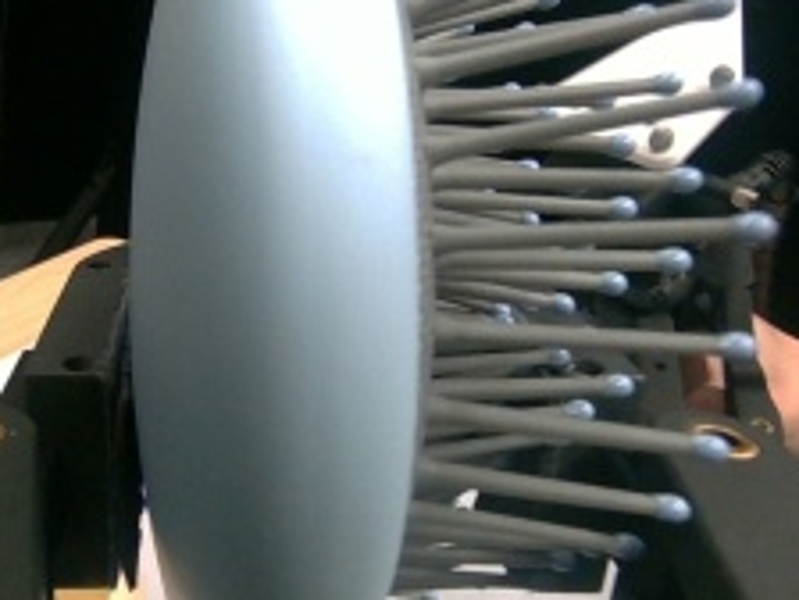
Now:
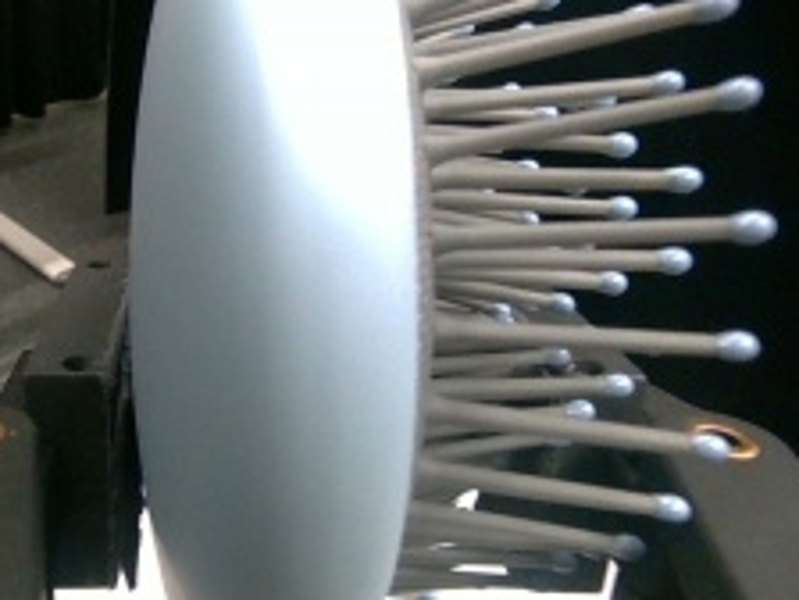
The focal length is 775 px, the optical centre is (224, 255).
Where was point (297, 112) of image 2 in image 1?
moved
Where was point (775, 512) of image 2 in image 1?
on the gripper
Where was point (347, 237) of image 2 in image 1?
moved
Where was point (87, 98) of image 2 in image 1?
out of view
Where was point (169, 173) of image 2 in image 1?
on the gripper
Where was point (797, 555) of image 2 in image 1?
on the gripper
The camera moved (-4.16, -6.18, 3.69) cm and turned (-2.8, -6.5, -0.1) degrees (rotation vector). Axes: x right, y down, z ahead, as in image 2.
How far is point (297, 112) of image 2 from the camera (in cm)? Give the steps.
Match in image 1: it moved, so can't triangulate
Depth by eye ≈ 5.6 cm
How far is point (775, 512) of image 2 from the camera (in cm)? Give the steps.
Match in image 1: it moves with the camera, so can't triangulate
Depth by eye ≈ 6.2 cm
